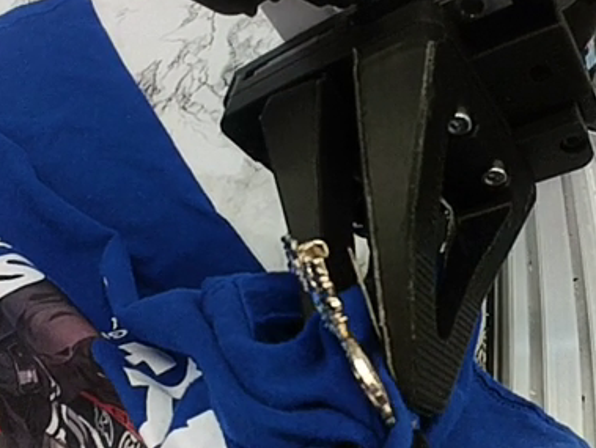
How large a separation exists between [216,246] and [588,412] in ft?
0.639

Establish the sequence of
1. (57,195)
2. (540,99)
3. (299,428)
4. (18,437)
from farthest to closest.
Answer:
(57,195) > (18,437) > (540,99) > (299,428)

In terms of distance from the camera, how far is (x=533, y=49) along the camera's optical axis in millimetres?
117

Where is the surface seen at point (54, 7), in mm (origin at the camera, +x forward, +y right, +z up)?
(341, -184, 152)

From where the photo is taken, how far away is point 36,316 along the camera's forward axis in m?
0.181

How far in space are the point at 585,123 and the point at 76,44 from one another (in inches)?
12.28

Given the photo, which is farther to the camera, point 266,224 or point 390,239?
point 266,224

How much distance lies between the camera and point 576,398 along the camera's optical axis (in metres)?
0.220

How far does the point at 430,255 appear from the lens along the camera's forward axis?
103 millimetres

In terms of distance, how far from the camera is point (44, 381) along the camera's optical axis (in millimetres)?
174

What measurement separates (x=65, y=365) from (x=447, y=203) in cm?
13.9

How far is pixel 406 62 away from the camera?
0.363ft

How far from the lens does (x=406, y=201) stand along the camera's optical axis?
4.02 inches

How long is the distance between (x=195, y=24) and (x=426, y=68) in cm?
28.5

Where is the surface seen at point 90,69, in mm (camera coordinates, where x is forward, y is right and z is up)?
(309, -133, 93)

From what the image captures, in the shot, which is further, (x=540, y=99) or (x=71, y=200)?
(x=71, y=200)

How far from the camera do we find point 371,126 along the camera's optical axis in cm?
11.2

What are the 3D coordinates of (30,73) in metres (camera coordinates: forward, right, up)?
(0.303, -0.174, 0.091)

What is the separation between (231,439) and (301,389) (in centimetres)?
2.0

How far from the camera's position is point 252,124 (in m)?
0.149

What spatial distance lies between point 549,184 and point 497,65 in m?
0.206

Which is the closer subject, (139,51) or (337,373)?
(337,373)

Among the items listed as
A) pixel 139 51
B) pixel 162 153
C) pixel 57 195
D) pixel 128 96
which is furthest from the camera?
pixel 139 51
